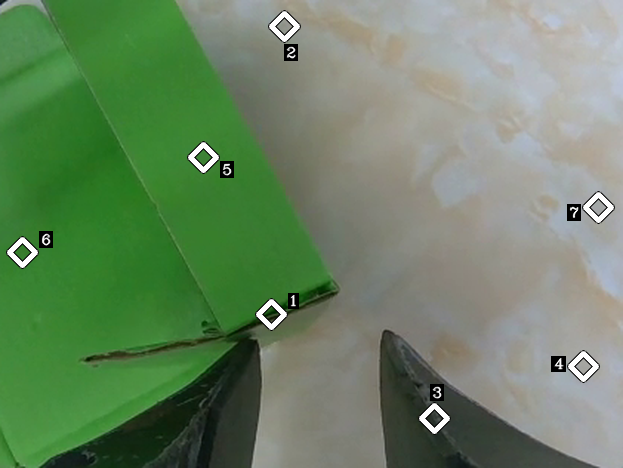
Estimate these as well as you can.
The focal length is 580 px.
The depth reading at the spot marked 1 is 0.13m.
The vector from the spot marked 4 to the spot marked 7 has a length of 0.05m.
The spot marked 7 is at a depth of 0.19m.
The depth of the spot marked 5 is 0.13m.
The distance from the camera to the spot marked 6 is 0.18m.
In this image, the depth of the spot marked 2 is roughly 0.20m.
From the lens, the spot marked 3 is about 0.09m away.
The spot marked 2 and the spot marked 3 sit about 0.15m from each other.
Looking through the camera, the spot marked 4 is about 0.18m away.
